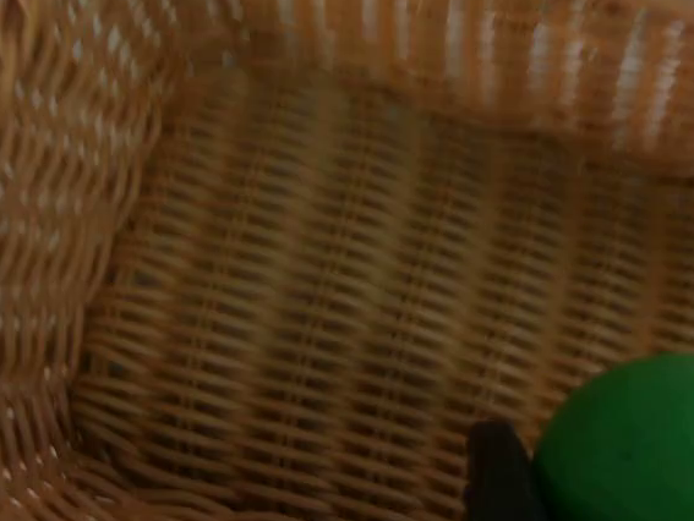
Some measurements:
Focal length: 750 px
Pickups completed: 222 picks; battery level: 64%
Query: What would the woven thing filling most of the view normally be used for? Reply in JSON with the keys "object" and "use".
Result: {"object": "wicker basket", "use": "holding or carrying things"}
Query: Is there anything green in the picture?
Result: Yes, at the lower right.
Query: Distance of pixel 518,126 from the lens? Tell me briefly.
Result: Approximately 8.9 in.
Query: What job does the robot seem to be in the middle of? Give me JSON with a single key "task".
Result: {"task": "moving a rounded green object into or out of a wicker basket"}
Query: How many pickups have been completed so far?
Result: So far, 222 picks have been completed.
